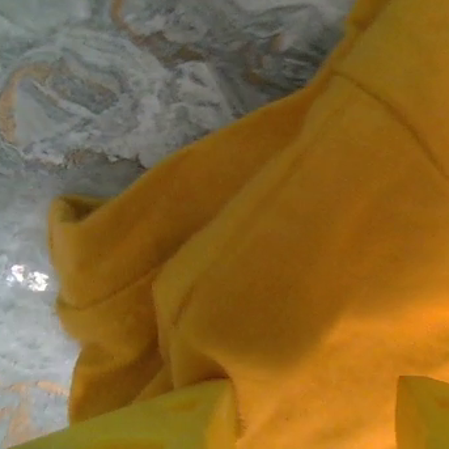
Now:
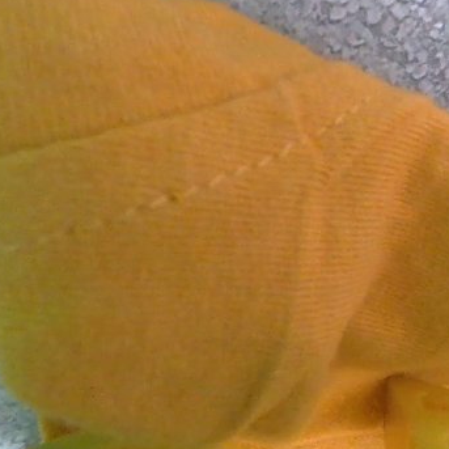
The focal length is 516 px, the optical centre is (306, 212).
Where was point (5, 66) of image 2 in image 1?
out of view
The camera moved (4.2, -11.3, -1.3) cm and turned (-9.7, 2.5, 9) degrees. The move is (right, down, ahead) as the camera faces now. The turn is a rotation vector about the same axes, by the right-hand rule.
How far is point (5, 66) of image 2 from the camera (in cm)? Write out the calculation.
Match in image 1: out of view, so can't triangulate
Depth ≈ 5.0 cm
